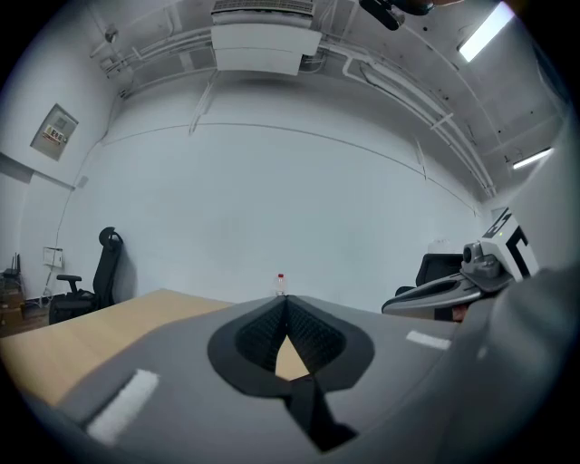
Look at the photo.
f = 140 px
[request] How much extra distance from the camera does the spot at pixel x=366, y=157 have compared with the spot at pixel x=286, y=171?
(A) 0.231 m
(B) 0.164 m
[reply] B
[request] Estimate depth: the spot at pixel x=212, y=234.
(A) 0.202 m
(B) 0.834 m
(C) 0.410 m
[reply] B
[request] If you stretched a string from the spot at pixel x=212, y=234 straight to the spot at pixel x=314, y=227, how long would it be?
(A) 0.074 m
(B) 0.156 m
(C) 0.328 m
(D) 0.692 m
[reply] D
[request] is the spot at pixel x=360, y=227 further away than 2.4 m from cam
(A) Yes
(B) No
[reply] B
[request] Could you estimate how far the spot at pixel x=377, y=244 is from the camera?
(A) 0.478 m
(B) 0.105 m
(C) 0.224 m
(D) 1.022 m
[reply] D
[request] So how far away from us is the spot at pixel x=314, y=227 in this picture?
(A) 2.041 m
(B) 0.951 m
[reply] B
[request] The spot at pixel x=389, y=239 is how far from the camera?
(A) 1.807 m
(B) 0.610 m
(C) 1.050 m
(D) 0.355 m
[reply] C
